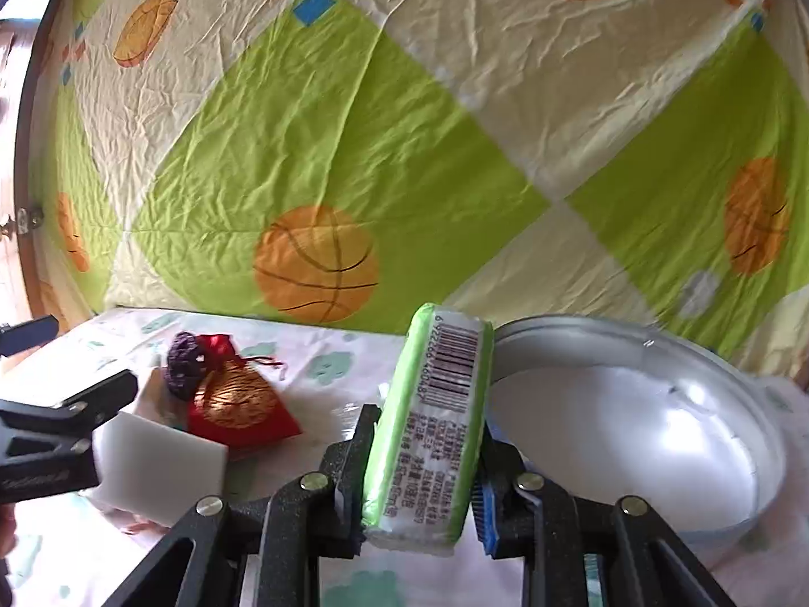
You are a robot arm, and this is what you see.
Sorting the white foam block located at x=156, y=471 and the green-wrapped tissue pack by pixel x in ascending order, which comes first, the white foam block located at x=156, y=471 or the green-wrapped tissue pack?
Answer:
the white foam block
After mirroring the image horizontally, which of the two has the larger x coordinate, the green-wrapped tissue pack or the white foam block located at x=156, y=471?
Answer:
the white foam block
If a robot cleared objects in order of distance from the camera, farthest first, would the green-wrapped tissue pack be cleared before the white foam block located at x=156, y=471?
Answer:
no
